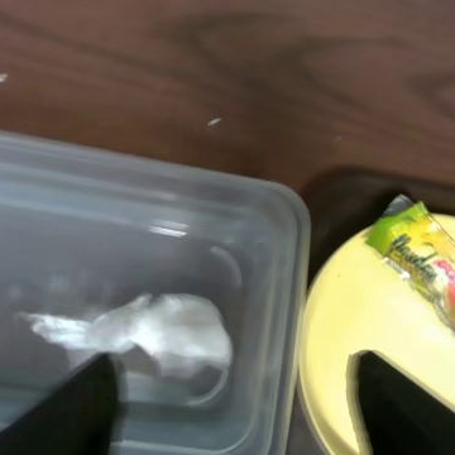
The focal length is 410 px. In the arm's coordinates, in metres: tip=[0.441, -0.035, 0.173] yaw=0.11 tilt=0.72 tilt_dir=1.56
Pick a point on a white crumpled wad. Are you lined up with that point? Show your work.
White crumpled wad: at (162, 335)
Spot straight below the gripper: (202, 349)
Error right in the picture ≈ -0.025 m
Error up in the picture ≈ 0.008 m
Picture right, in the arm's axes = (cos(yaw), sin(yaw)) = (cos(0.11), sin(0.11)) = (0.994, 0.110)
Picture up, in the arm's axes = (-sin(yaw), cos(yaw)) = (-0.110, 0.994)
Move = error right × picture right + error up × picture up = -0.025 × (0.994, 0.110) + 0.008 × (-0.110, 0.994) = (-0.026, 0.005) m
Target = tip + move = (0.441, -0.035) + (-0.026, 0.005) = (0.415, -0.030) m
Distance to move = √((-0.026)² + 0.005²) = 0.026 m
Lined up (within 0.02 m)? 0.026 ≥ 0.02, so no
